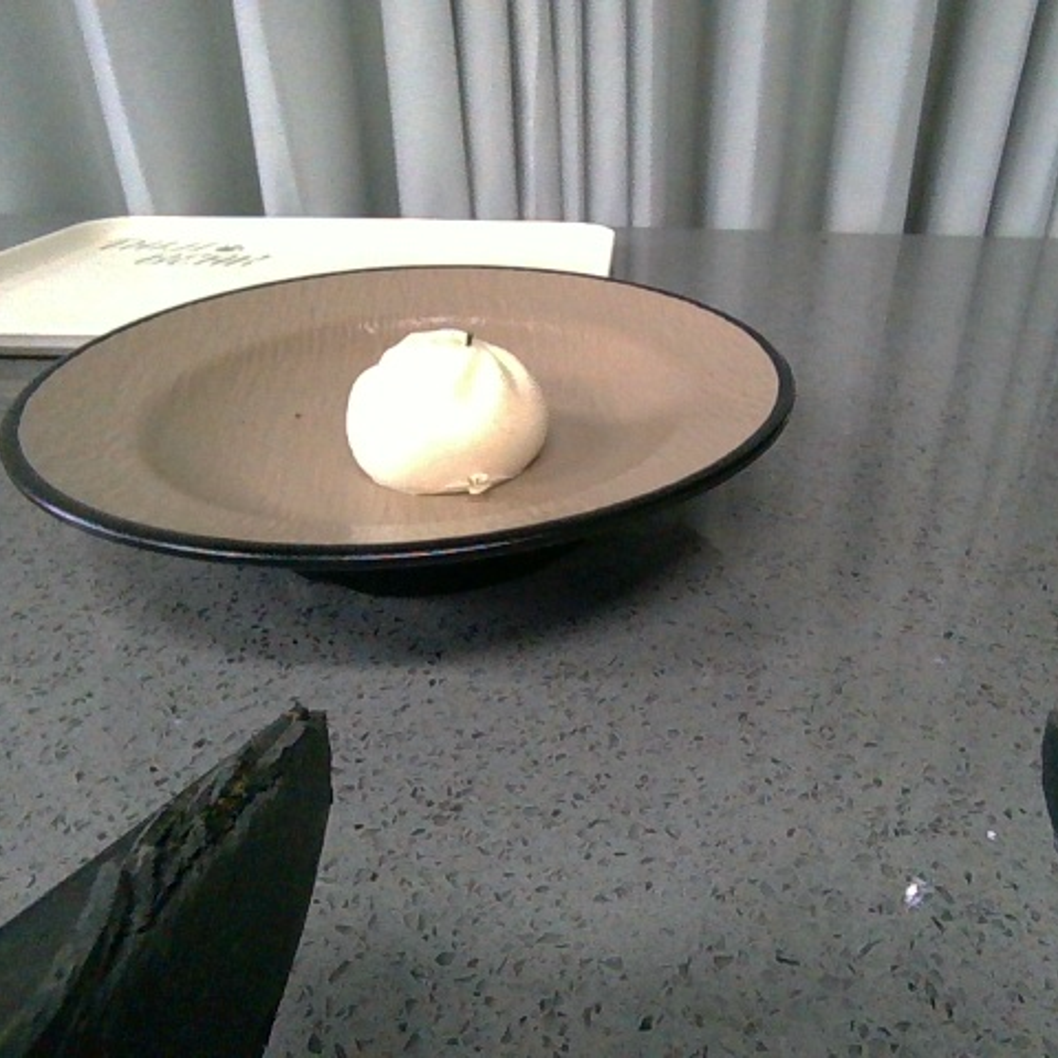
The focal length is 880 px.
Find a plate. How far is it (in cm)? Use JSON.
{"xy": [186, 435], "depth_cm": 26.9}
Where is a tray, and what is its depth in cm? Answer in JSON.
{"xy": [62, 287], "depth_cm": 52.2}
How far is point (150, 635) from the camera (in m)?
0.23
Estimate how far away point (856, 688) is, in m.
0.21
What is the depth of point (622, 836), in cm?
17.3
